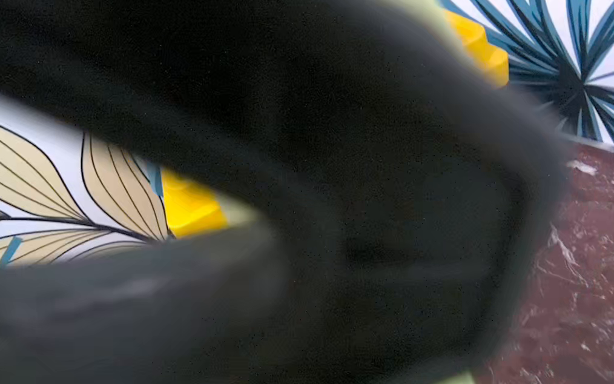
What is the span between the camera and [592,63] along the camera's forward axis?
0.479 metres

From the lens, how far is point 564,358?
0.335m

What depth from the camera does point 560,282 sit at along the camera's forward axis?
1.260ft

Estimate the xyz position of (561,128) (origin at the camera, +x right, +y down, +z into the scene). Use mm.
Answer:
(342, -78, 548)

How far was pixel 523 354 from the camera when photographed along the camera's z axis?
1.139 ft

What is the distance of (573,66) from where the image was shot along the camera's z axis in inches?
19.64

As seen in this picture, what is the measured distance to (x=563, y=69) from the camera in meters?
0.509

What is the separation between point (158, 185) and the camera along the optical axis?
56.0 cm

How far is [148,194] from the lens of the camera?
55.6cm

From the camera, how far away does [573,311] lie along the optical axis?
36.2cm
